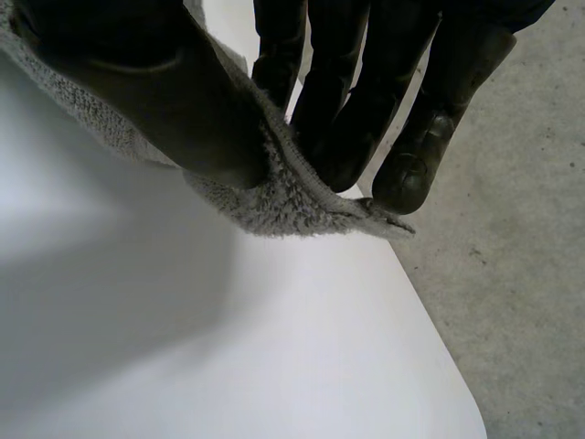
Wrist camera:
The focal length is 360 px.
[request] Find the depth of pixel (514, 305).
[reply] Pixel (514, 305) sits about 50.8cm away.
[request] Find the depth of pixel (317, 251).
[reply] Pixel (317, 251) sits about 35.4cm away.
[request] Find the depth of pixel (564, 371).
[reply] Pixel (564, 371) sits about 48.8cm away.
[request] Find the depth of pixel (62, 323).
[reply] Pixel (62, 323) sits about 14.1cm away.
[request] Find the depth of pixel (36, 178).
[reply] Pixel (36, 178) sits about 16.1cm away.
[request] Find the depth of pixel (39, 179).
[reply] Pixel (39, 179) sits about 16.2cm away.
